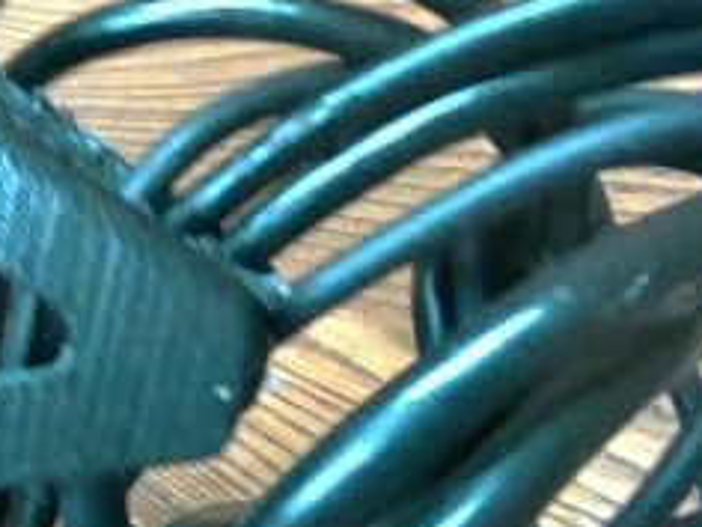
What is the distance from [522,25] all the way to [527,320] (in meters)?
0.030

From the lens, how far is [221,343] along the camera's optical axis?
79 millimetres

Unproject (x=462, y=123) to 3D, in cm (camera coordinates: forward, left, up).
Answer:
(9.1, -1.0, 1.2)

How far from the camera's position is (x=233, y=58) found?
15.19 inches

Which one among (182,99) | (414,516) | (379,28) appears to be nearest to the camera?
(414,516)

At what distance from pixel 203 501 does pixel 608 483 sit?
10.6cm

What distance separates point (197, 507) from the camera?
0.844ft

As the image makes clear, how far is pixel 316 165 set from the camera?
89mm

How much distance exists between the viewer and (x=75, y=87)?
0.425 m

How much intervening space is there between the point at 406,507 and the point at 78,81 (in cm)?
39.4

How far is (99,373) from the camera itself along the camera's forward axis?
0.077 metres

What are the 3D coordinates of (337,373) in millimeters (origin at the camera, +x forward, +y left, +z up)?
(268, 4, -31)

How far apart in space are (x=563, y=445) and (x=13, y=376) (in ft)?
0.141

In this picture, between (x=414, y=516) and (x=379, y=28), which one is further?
(x=379, y=28)

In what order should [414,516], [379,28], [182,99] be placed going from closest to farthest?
[414,516], [379,28], [182,99]

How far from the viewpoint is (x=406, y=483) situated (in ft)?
0.213

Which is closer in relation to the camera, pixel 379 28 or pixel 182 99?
pixel 379 28

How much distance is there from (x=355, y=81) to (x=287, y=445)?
18.4 cm

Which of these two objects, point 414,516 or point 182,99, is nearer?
point 414,516

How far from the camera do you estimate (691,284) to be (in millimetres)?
81

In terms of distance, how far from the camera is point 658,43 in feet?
0.297

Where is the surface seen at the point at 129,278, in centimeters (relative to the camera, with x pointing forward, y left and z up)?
(7.6, 1.8, -0.1)
